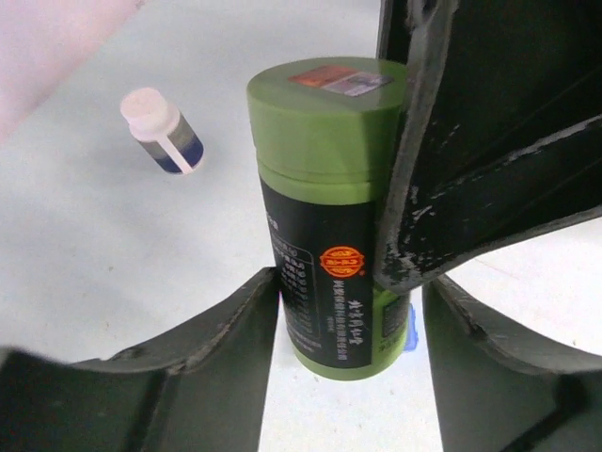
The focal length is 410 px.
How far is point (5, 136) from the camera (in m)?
0.505
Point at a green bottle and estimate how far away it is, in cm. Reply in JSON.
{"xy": [324, 101], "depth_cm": 9.6}
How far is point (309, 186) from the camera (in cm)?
10.0
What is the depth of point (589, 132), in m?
0.083
